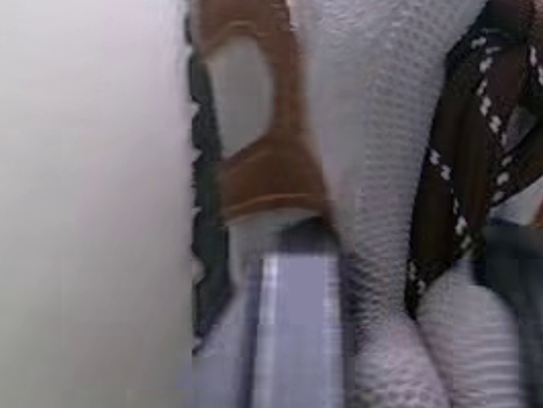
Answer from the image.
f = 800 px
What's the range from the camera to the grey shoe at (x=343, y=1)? 84 mm.
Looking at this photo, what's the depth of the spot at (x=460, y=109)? 75 mm.
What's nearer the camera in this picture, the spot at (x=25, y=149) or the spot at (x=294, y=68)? The spot at (x=294, y=68).
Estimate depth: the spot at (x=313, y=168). 84 mm.
